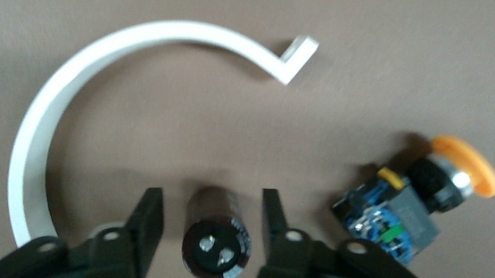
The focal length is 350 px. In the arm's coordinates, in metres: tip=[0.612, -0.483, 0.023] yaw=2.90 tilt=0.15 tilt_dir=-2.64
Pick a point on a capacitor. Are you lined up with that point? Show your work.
Capacitor: pixel (217, 245)
Where the gripper would land: (211, 219)
Offset right in the image ≈ 0.001 m
Offset up in the image ≈ -0.002 m
Image right, in the arm's axes = (cos(yaw), sin(yaw)) = (cos(2.90), sin(2.90)) = (-0.971, 0.239)
Image up, in the arm's axes = (-sin(yaw), cos(yaw)) = (-0.239, -0.971)
Move = offset right × image right + offset up × image up = 0.001 × (-0.971, 0.239) + (-0.002) × (-0.239, -0.971) = (0.000, 0.002) m
New position = tip + move = (0.612, -0.483) + (0.000, 0.002) = (0.612, -0.481) m
Distance to move = √(0.000² + 0.002²) = 0.002 m
Lined up (within 0.02 m)? 0.002 < 0.02, so yes
